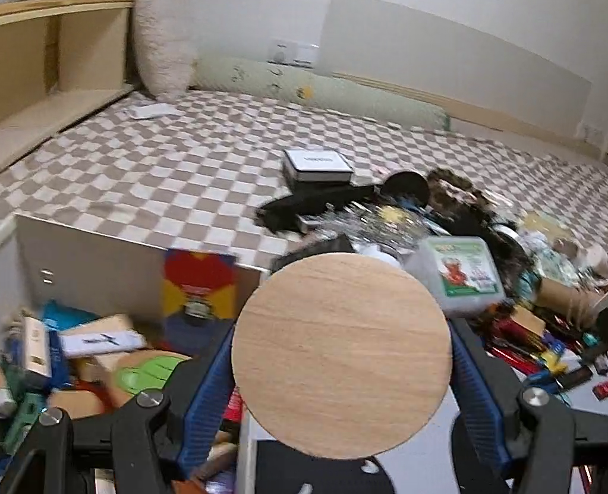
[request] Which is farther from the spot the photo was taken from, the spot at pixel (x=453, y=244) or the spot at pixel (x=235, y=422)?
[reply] The spot at pixel (x=453, y=244).
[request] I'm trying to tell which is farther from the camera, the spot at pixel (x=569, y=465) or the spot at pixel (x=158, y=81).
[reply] The spot at pixel (x=158, y=81).
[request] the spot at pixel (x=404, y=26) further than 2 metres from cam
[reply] No.
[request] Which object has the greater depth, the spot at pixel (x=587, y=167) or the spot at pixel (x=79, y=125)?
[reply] The spot at pixel (x=587, y=167).
